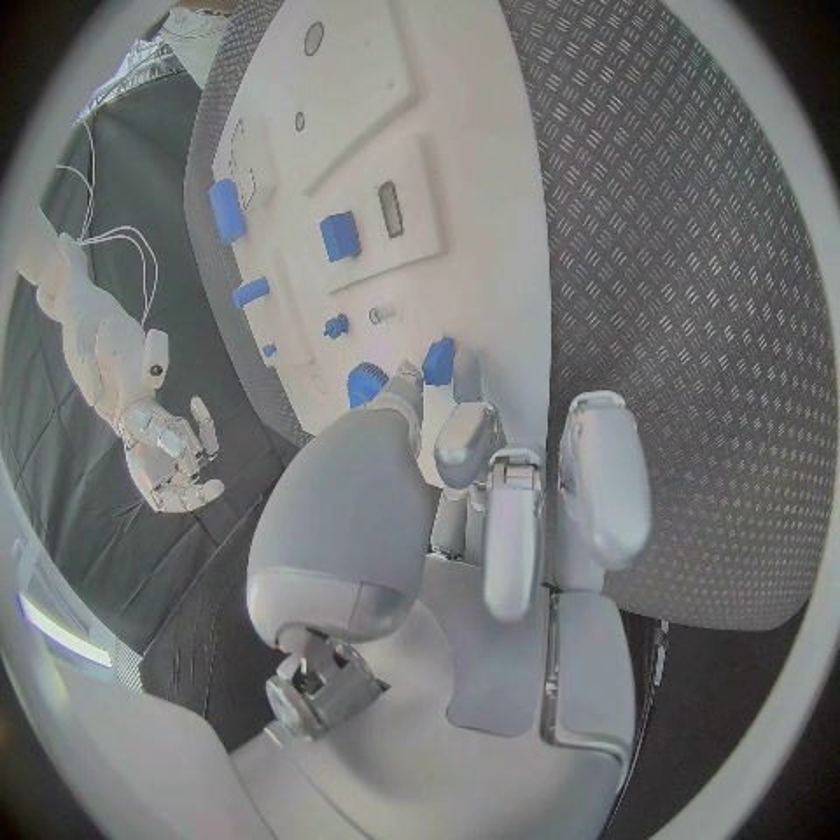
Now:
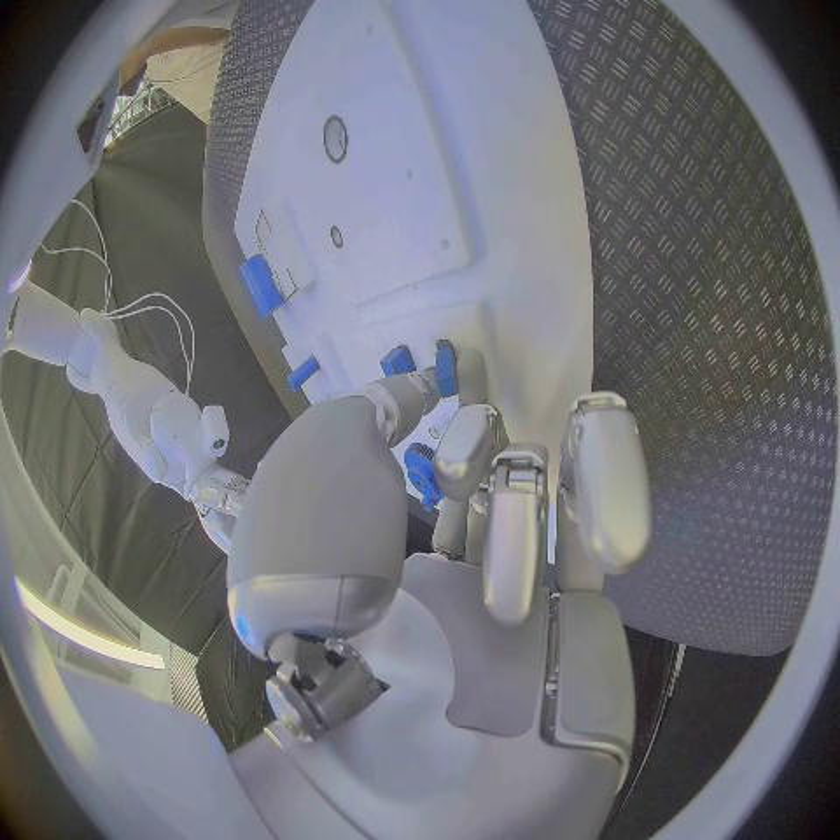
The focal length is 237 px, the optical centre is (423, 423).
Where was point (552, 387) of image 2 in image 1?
[502, 218]
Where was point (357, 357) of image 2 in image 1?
[305, 264]
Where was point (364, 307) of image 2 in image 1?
[316, 195]
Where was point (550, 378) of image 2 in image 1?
[499, 208]
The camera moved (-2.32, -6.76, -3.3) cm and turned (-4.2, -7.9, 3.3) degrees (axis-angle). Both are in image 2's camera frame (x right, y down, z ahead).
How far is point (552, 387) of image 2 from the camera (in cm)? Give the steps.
Match in image 1: (502, 218)
Lens distortion: too large to triangulate
Estimated depth ~ 11.0 cm
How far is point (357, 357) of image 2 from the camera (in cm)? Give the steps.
Match in image 1: (305, 264)
Lens distortion: too large to triangulate
Estimated depth ~ 20.7 cm
